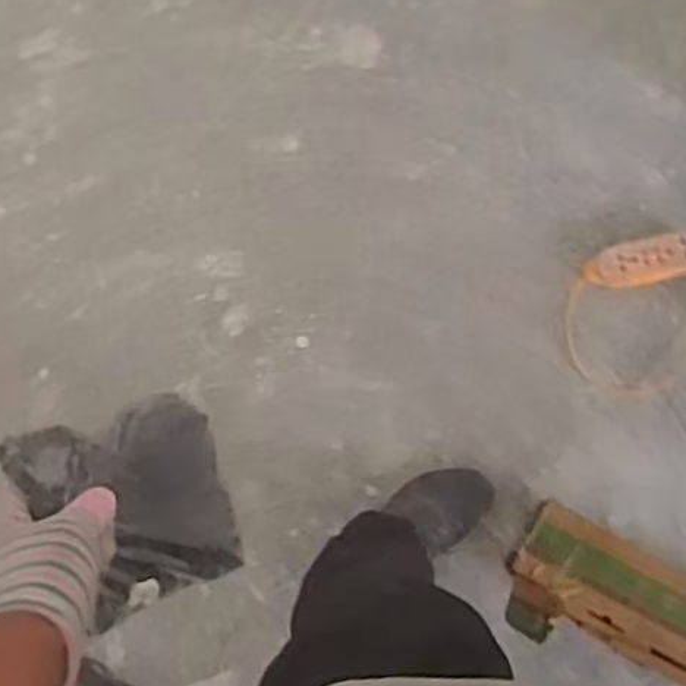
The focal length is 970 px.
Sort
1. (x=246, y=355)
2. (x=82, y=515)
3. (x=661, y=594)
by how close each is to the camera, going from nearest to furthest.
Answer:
(x=82, y=515)
(x=661, y=594)
(x=246, y=355)

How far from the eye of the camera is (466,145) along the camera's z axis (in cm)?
150.1

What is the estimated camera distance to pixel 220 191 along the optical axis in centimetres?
151.5

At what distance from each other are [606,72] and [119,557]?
3.671ft

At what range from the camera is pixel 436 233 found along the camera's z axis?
1490 millimetres

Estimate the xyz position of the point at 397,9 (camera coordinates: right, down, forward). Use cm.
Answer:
(9.1, -53.2, 153.1)

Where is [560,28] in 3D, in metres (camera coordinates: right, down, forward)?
(0.342, -0.493, 1.477)

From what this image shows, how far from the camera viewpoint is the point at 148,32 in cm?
156.9

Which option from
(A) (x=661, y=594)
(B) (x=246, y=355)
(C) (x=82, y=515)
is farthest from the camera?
(B) (x=246, y=355)

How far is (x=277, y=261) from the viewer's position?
1506 millimetres

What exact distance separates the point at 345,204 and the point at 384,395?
0.304 meters

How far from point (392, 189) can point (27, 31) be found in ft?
2.068

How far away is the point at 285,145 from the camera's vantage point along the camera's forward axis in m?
1.523

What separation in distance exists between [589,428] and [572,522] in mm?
158

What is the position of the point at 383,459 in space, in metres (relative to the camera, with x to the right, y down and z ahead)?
(0.065, 0.176, 1.467)

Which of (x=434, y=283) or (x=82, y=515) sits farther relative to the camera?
(x=434, y=283)

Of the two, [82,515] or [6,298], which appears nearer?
[82,515]

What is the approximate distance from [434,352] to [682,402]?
384mm

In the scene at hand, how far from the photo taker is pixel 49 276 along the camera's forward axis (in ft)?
4.950

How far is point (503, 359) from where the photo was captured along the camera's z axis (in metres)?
1.455

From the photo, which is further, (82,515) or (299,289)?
(299,289)

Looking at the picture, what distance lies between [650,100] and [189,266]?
755 mm

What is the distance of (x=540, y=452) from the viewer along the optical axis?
1440 mm
